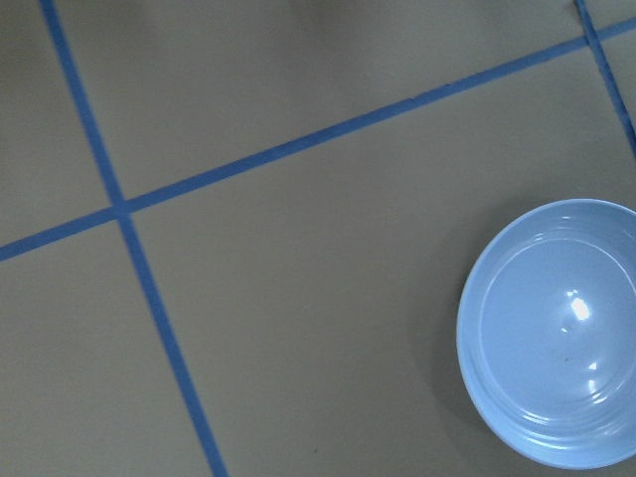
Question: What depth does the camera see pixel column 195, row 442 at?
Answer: Roughly 0.332 m from the viewpoint.

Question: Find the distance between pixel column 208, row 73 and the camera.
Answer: About 0.348 m from the camera.

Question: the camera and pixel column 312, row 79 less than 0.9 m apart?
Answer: yes

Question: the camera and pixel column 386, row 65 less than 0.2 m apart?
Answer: no

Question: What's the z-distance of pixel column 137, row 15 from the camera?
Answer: Roughly 0.344 m.

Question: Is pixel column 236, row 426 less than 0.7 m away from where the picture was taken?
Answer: yes

